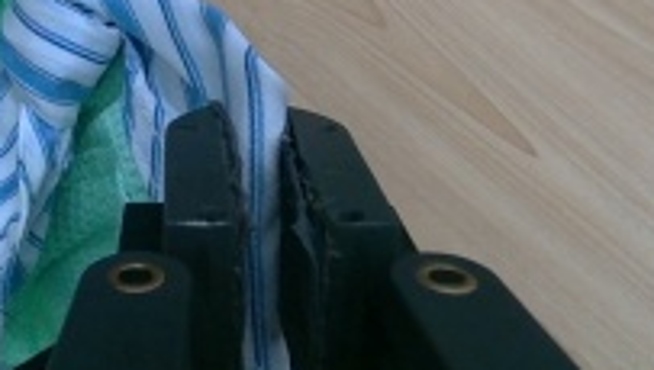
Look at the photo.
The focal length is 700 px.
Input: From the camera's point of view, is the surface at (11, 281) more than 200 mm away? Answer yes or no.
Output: No
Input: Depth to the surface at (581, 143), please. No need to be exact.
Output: 274 mm
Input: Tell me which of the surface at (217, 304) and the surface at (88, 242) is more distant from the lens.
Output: The surface at (88, 242)
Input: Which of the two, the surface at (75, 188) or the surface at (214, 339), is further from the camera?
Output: The surface at (75, 188)
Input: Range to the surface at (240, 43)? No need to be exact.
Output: 87 mm
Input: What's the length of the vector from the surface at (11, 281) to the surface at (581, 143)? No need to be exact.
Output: 225 mm
